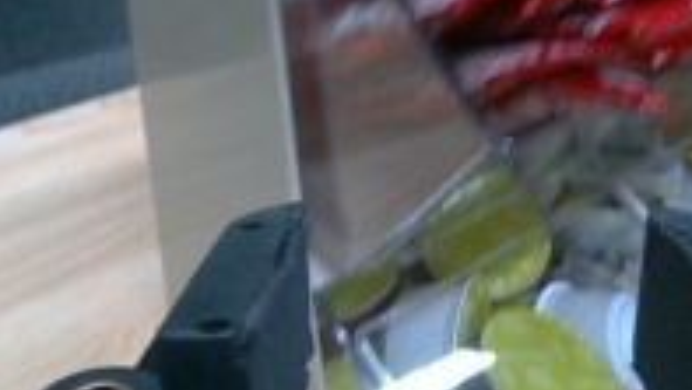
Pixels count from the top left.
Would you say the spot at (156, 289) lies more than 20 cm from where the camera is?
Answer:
yes
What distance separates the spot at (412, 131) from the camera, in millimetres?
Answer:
about 156 mm
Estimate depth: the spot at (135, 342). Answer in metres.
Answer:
about 0.344 m
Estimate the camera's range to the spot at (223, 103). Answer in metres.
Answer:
about 0.206 m
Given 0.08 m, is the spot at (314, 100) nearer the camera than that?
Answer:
no
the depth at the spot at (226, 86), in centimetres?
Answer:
about 20.1 cm
